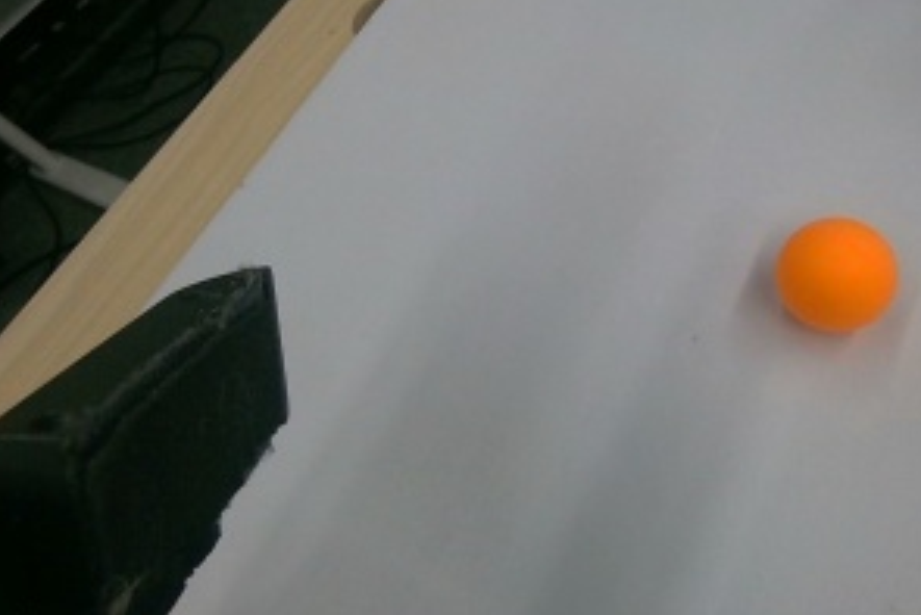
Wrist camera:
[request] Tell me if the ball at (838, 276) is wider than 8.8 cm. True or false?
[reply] false
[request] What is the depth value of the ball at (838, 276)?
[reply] 22.5 cm
